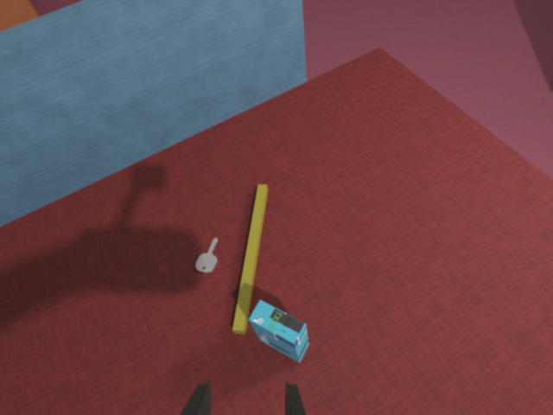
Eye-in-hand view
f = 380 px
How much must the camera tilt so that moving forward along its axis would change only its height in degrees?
34 degrees

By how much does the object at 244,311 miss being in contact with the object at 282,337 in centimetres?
2cm

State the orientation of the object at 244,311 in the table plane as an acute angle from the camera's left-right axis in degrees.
83 degrees

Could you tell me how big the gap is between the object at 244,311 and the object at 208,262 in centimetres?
4cm

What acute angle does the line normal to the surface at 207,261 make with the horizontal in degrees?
90 degrees

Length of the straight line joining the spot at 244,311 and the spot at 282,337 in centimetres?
9cm

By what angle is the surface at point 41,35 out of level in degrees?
90 degrees

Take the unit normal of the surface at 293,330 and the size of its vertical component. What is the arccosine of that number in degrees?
0 degrees

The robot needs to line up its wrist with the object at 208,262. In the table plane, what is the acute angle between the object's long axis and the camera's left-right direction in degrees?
74 degrees

